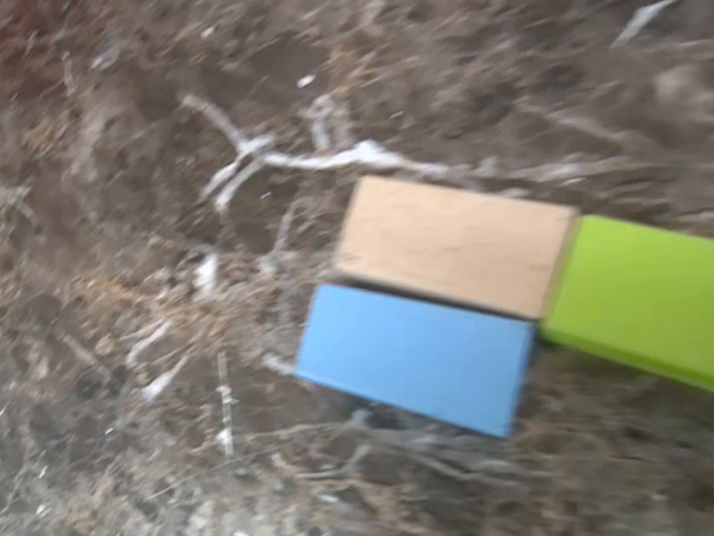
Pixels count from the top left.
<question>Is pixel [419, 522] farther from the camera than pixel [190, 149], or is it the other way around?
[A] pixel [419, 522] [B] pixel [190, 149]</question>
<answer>B</answer>
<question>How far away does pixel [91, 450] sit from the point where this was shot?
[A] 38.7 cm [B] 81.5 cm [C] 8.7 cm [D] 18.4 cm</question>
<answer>D</answer>
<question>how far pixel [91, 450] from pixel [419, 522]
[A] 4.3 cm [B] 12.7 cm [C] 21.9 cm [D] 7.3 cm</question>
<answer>B</answer>
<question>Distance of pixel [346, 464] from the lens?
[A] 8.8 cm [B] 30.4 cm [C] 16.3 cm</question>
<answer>C</answer>
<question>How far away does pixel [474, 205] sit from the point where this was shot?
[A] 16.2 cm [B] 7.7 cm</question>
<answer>A</answer>
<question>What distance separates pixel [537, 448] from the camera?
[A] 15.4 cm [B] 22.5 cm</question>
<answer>A</answer>
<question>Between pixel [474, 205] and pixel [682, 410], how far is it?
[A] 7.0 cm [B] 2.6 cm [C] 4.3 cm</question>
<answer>A</answer>
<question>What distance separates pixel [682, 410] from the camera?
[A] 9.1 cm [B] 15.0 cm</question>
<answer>B</answer>
